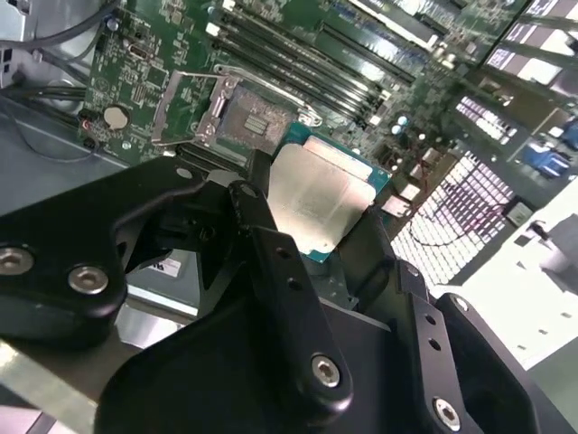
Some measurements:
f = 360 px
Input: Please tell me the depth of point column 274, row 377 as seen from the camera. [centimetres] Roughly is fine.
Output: approx. 6 centimeters
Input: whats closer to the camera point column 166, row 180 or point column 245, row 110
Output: point column 166, row 180
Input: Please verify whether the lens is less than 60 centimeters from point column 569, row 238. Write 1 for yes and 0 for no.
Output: 1
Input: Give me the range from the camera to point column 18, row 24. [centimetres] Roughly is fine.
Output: approx. 21 centimeters
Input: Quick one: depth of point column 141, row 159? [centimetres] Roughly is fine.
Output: approx. 34 centimeters
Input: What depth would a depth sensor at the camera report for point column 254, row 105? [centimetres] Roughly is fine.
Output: approx. 31 centimeters
